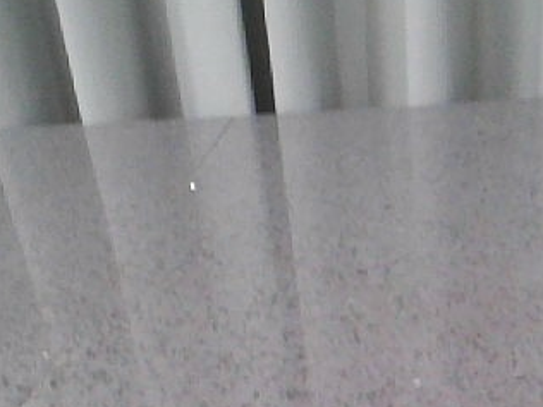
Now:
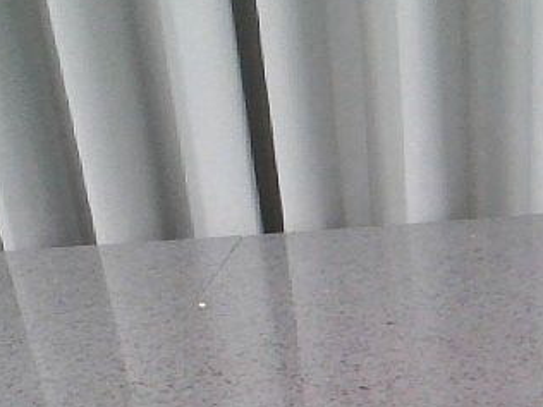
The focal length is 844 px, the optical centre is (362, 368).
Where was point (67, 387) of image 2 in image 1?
[53, 267]
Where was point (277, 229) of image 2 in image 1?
[270, 109]
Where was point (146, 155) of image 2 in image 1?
[132, 27]
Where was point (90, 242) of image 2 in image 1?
[75, 122]
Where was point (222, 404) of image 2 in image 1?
[214, 286]
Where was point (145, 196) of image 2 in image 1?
[131, 73]
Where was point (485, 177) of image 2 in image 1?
[491, 56]
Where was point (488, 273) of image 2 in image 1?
[492, 158]
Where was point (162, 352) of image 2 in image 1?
[151, 234]
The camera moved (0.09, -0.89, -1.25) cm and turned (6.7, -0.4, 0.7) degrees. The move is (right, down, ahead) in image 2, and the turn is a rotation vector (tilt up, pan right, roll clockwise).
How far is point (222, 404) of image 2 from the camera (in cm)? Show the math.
Match in image 1: (214, 286)
Lens distortion: small
With the camera's turn undone = (214, 286) rotated by (-6.7, 0.4, -0.7) degrees = (220, 387)
Parallax in y = 387 - 404 = -17 px
Pixels from centre = 387 - 368 = 19 px
Depth = (focal length * move down - pixels from centre * move ahead) / parallax = (844 * (-0.89) - 19 * (-1.25)) / (-17) = (-751.16 - (-23.75)) / (-17) = -727.41 / (-17) = 42.8 cm
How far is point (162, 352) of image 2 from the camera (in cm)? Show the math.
Match in image 1: (151, 234)
Lens distortion: small
With the camera's turn undone = (151, 234) rotated by (-6.7, 0.4, -0.7) degrees = (159, 336)
Parallax in y = 336 - 352 = -16 px
Pixels from centre = 336 - 368 = -32 px
Depth = (focal length * move down - pixels from centre * move ahead) / parallax = (844 * (-0.89) - (-32) * (-1.25)) / (-16) = (-751.16 - 40) / (-16) = -791.16 / (-16) = 49.4 cm
